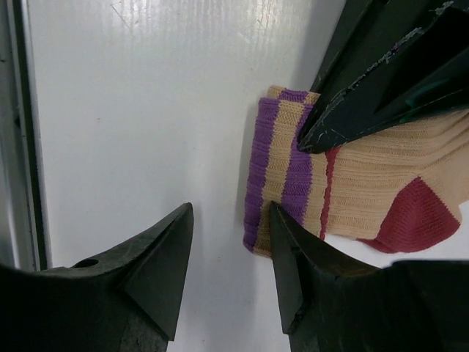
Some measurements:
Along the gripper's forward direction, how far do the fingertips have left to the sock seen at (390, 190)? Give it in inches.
0.7 in
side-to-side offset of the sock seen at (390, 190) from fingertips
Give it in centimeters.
9.1 cm right
